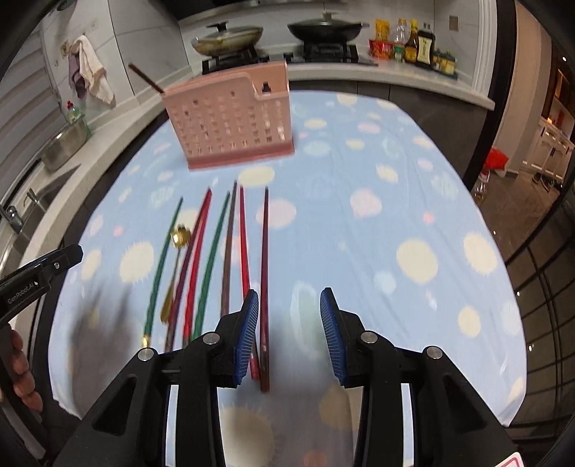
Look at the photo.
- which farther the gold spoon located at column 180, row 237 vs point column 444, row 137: point column 444, row 137
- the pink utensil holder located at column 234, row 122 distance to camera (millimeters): 284
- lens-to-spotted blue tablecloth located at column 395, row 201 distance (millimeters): 264
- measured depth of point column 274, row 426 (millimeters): 134
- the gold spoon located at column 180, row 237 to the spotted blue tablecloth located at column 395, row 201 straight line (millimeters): 275
